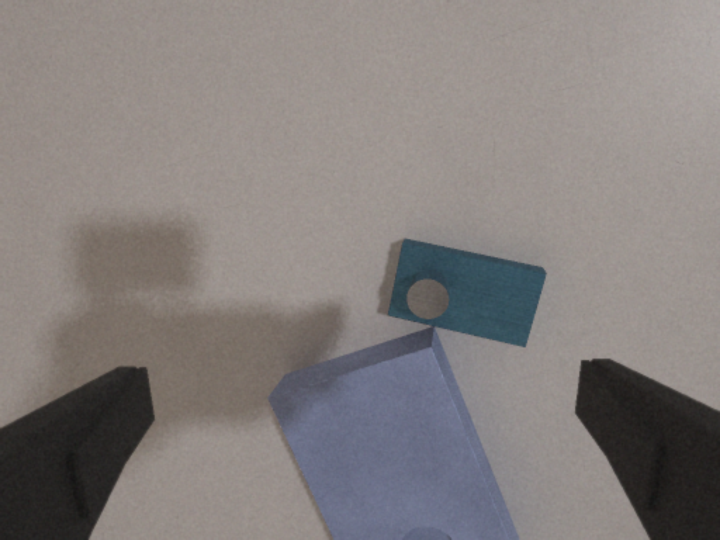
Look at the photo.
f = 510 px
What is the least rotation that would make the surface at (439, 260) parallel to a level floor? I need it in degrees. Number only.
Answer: 1
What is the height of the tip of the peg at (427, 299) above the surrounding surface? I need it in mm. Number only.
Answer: 16
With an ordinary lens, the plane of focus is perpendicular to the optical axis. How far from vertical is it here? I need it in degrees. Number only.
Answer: 72
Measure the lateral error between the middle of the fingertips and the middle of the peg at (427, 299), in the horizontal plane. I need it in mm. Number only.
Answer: 18
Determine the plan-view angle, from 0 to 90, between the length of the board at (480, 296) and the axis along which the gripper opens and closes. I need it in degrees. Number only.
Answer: 11
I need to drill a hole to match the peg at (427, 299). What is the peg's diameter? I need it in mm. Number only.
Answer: 18
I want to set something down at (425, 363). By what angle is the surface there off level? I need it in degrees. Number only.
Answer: 0
